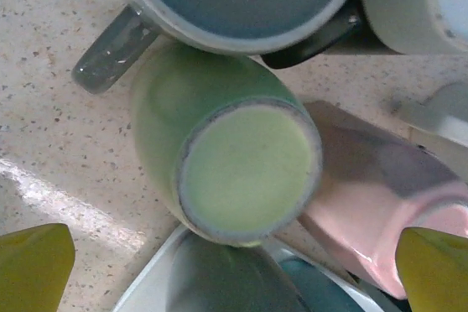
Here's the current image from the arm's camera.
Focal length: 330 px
If the gripper must move toward the upside-down pink ceramic mug at (x=380, y=208), should it shift right or left in this view?
Right.
Which direction, left or right, should a viewer glance to move from the light green ceramic mug at (x=241, y=166) over to the upside-down pink ceramic mug at (x=380, y=208) in this picture?
Right.
